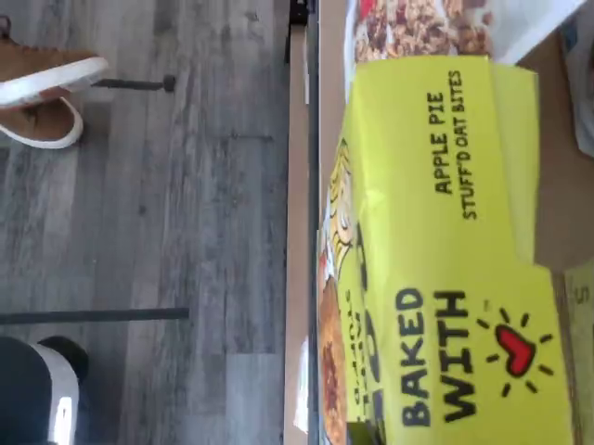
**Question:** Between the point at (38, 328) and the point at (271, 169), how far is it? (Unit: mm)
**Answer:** 504

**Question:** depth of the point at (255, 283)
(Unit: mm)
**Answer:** 1023

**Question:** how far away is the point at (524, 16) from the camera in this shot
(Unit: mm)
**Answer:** 188

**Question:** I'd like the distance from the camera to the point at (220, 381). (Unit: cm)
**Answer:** 96.5

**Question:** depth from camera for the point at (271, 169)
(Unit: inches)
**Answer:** 43.1

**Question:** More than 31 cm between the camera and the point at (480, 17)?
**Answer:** No

